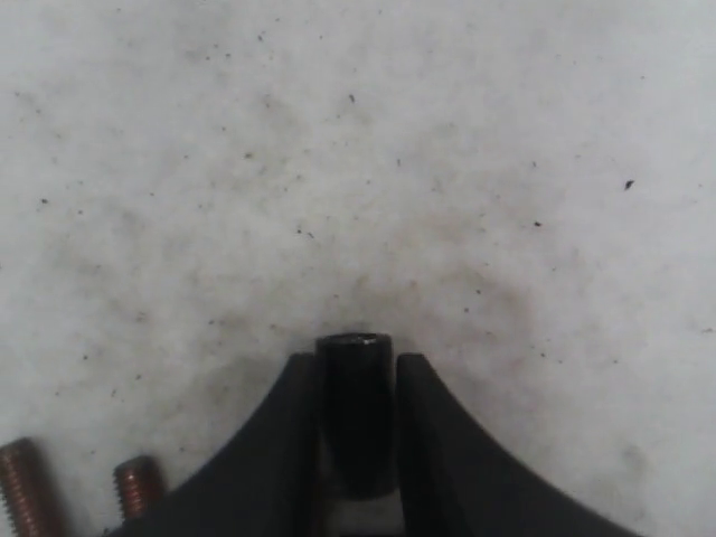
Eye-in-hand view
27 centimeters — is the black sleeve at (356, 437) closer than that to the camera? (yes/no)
yes
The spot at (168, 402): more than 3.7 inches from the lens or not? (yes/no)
yes
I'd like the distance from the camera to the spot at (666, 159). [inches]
5.3 inches from the camera.
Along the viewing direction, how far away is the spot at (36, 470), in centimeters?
Roughly 12.0 centimeters from the viewpoint.
